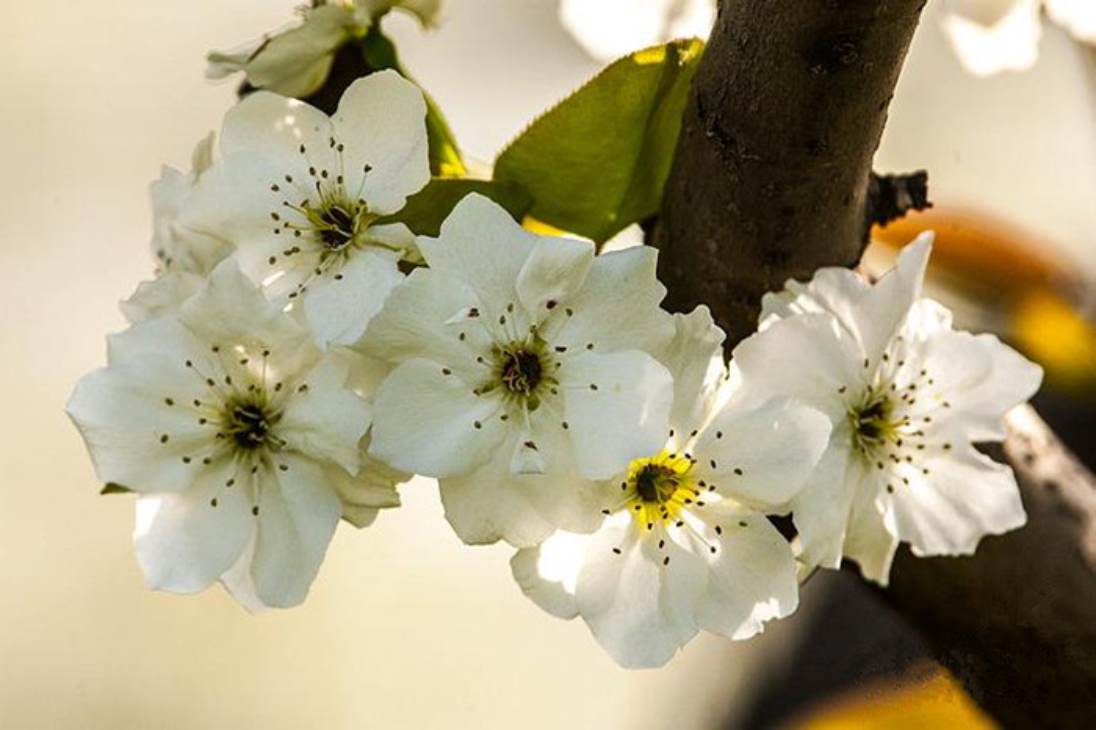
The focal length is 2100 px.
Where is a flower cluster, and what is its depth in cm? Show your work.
Position in the image: (515, 398)
Opposite edges: (116, 336), (1016, 492)
Size in pixels = sqrt((1016 - 116)^2 + (492 - 336)^2) = 913 px
Actual size: about 10.0 cm
Depth = focal length * actual size / size in pixels = 2100 * 10.0 / 913 = 23.0 cm
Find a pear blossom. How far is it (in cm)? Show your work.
Position in the image: (686, 517)
Opposite edges: (605, 646), (774, 398)
Size in pixels = sqrt((774 - 605)^2 + (646 - 398)^2) = 300 px
Actual size: about 3.3 cm
Depth = focal length * actual size / size in pixels = 2100 * 3.3 / 300 = 23.1 cm
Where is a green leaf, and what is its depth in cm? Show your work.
Position in the image: (606, 144)
Opposite edges: (536, 218), (702, 43)
Size in pixels = sqrt((702 - 536)^2 + (218 - 43)^2) = 241 px
Actual size: about 3.0 cm
Depth = focal length * actual size / size in pixels = 2100 * 3.0 / 241 = 26.1 cm
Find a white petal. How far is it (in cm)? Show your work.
Position in the image: (292, 531)
Opposite edges: (277, 607), (306, 461)
Size in pixels = sqrt((306 - 277)^2 + (607 - 461)^2) = 149 px
Actual size: about 1.6 cm
Depth = focal length * actual size / size in pixels = 2100 * 1.6 / 149 = 22.6 cm
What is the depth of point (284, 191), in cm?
23.8
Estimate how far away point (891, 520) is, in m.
0.240
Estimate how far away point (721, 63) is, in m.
0.238
